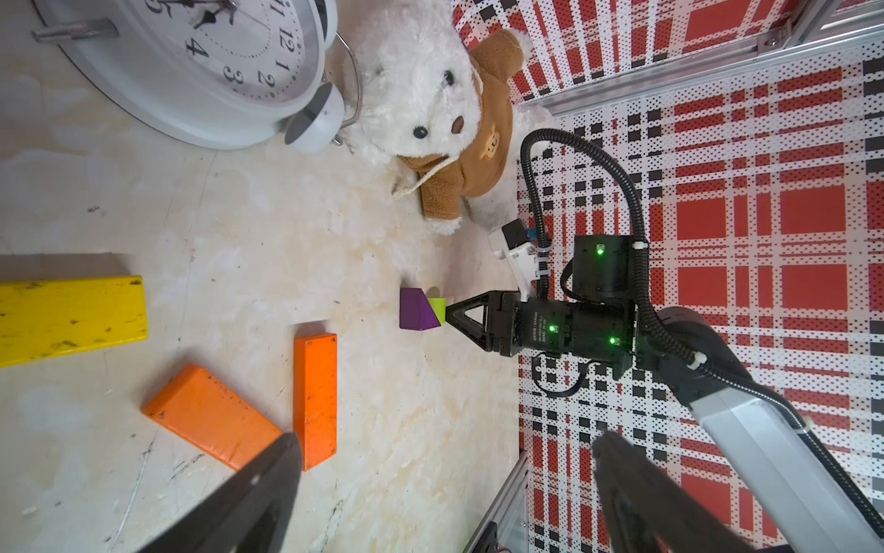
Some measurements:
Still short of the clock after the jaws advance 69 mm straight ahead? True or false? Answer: True
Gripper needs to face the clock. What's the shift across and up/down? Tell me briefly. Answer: Roughly 112 mm to the left and 103 mm up.
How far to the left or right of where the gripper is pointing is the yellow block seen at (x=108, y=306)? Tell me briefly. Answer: 150 mm to the left, approximately.
